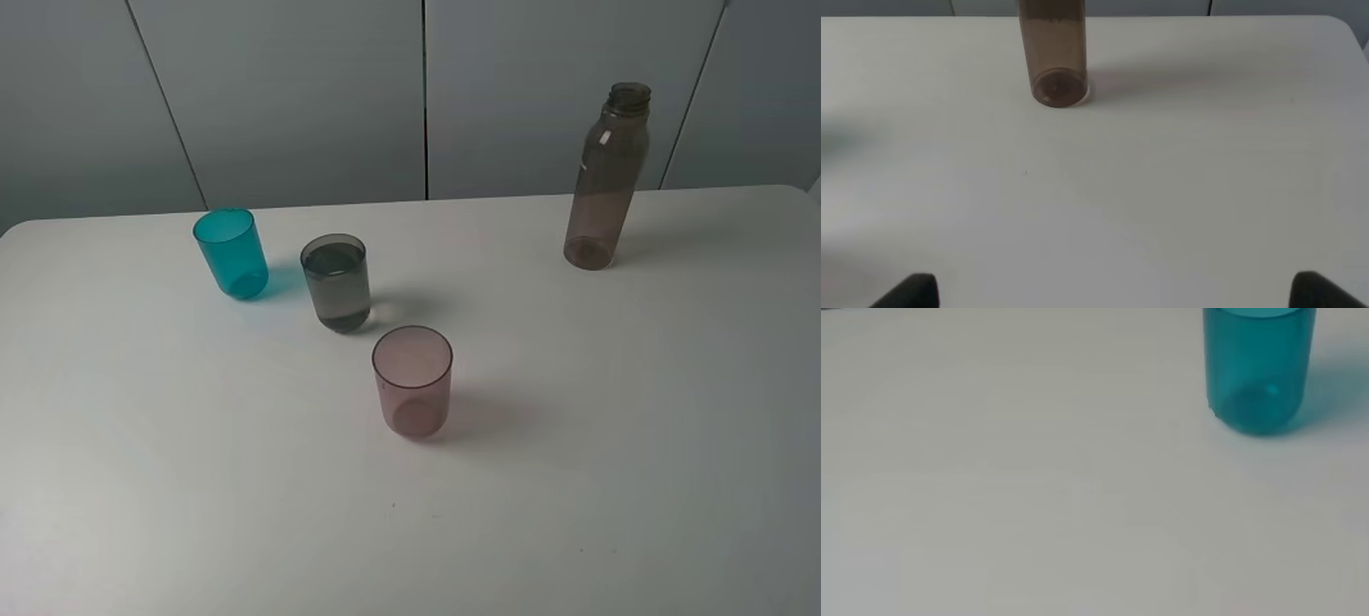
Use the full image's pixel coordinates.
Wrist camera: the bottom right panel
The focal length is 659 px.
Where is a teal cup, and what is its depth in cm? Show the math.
Pixel: (1260, 340)
Endpoints: (1205, 343), (1310, 343)
Size in pixels = 1310 − 1205 = 105 px
True size ≈ 7.4 cm
Distance = focal length × true size / size in pixels = 659 × 7.4 / 105 = 46.4 cm
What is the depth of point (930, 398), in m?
0.56
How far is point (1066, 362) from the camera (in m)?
0.58
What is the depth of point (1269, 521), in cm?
46.2
